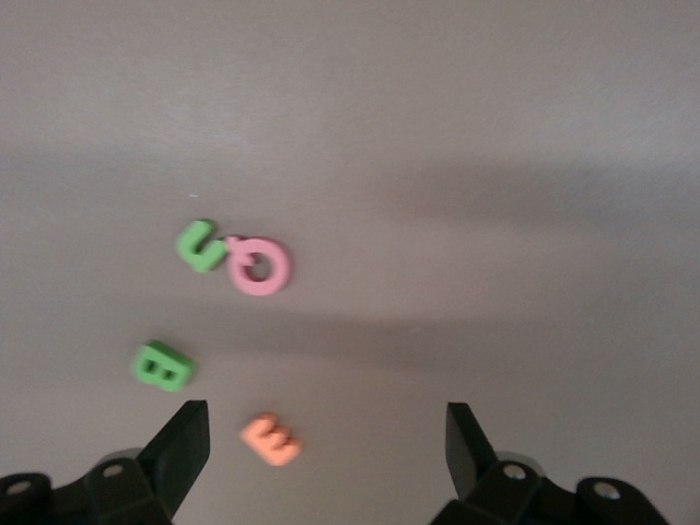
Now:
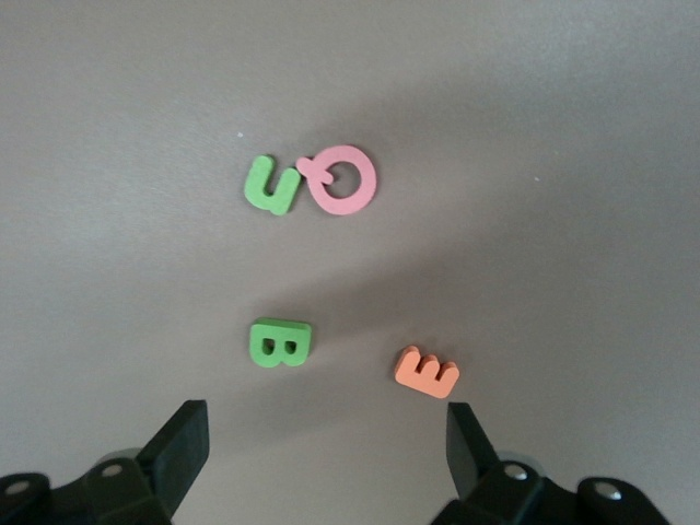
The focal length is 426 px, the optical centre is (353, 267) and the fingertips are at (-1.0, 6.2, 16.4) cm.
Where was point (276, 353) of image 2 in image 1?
[154, 374]
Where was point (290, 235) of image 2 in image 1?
[202, 290]
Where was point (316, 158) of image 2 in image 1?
[245, 241]
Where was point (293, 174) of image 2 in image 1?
[219, 246]
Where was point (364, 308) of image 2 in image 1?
[241, 370]
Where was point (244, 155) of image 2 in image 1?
[189, 214]
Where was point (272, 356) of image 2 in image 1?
[151, 375]
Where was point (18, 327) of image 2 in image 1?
out of view
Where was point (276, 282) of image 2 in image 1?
[177, 319]
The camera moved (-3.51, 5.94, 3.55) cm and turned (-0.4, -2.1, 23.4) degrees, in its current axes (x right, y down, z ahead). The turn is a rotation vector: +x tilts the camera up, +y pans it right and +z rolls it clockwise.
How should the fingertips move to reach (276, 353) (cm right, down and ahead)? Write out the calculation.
In image 1: (154, 374)
Lens distortion: small
With the camera's turn undone = (154, 374) rotated by (0.4, 2.1, -23.4) degrees = (230, 435)
Parallax in y = 435 - 353 = 82 px
Pixels from centre = 435 - 267 = 168 px
Depth = (focal length * move down - pixels from centre * move ahead) / parallax = (426 * 5.94 - 168 * 3.55) / 82 = (2530.44 - 596.4) / 82 = 1934.04 / 82 = 23.6 cm
Right of the camera = (x - centre x) * depth / focal length = (276 - 353) * 23.6 / 426 = -4.3 cm
Down from the camera = (y - centre y) * depth / focal length = (353 - 267) * 23.6 / 426 = 4.8 cm
Offset = (right, down, depth) - fingertips = (-4.3, 4.8, 23.6) - (-1.0, 6.2, 16.4) = (-3.3, -1.4, 7.2) cm
Between the fingers? no
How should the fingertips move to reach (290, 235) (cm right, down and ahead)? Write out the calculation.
In image 1: (202, 290)
Lens distortion: small
With the camera's turn undone = (202, 290) rotated by (0.4, 2.1, -23.4) degrees = (240, 341)
Parallax in y = 341 - 235 = 106 px
Pixels from centre = 341 - 267 = 74 px
Depth = (focal length * move down - pixels from centre * move ahead) / parallax = (426 * 5.94 - 74 * 3.55) / 106 = (2530.44 - 262.7) / 106 = 2267.74 / 106 = 21.4 cm
Right of the camera = (x - centre x) * depth / focal length = (290 - 353) * 21.4 / 426 = -3.2 cm
Down from the camera = (y - centre y) * depth / focal length = (235 - 267) * 21.4 / 426 = -1.6 cm
Offset = (right, down, depth) - fingertips = (-3.2, -1.6, 21.4) - (-1.0, 6.2, 16.4) = (-2.2, -7.8, 5.0) cm
Between the fingers? no
